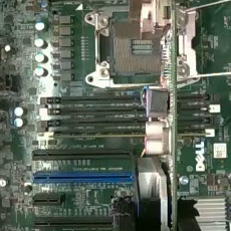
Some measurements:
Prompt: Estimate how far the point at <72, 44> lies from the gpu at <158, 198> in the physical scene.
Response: My estimate is 9.5 inches.

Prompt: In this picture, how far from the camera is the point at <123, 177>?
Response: It's roughly 13.9 inches from the lens.

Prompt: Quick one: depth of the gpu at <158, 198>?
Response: About 5.6 inches.

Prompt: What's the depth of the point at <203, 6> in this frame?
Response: Estimated at 12.6 inches.

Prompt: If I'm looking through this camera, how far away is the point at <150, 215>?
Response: Looks like 5.5 inches.

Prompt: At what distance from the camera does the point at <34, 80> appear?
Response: It's roughly 14.3 inches from the lens.

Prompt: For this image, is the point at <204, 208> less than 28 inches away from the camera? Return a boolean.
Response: true

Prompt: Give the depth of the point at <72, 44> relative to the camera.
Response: Approximately 14.0 inches.

